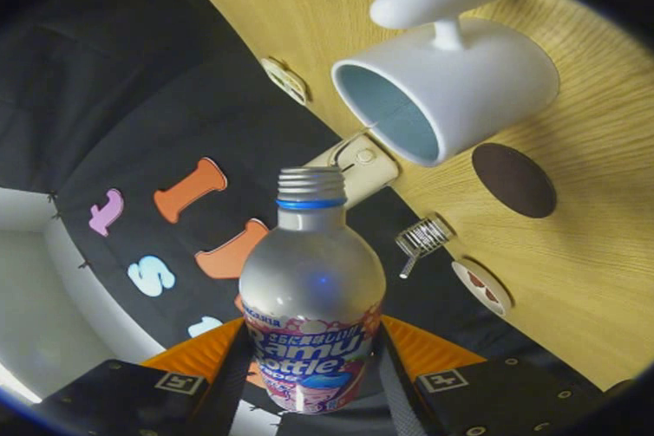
How wide should I open the fingers to get around the silver bottle at pixel x=314, y=276? Answer: Approximately 59 mm.
Which has the larger distance to the camera, the silver bottle at pixel x=314, y=276 or the white cup at pixel x=441, y=115? Answer: The silver bottle.
